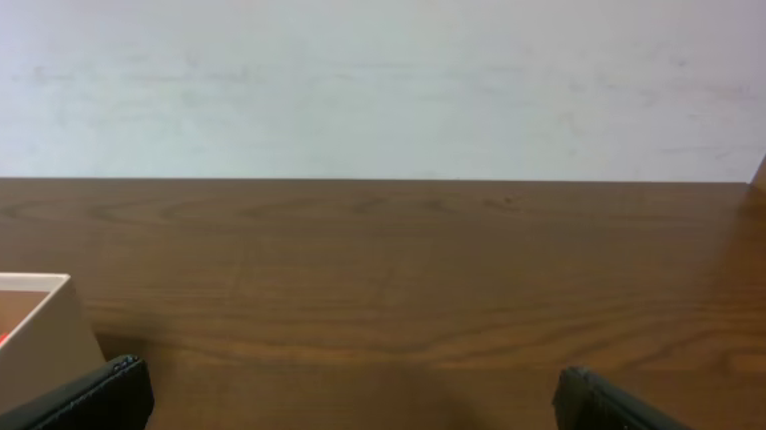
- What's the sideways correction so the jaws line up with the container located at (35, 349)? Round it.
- left: 16 cm
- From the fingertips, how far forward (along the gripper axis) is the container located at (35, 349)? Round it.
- 10 cm
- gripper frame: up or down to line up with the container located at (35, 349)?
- down
